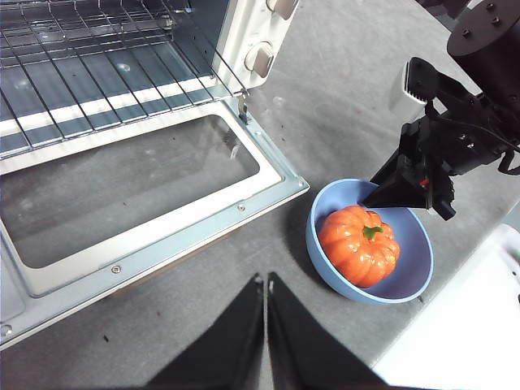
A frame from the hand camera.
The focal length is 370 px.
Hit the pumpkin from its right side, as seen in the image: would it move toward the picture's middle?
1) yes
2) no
1
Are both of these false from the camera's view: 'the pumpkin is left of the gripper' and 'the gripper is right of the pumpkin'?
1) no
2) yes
2
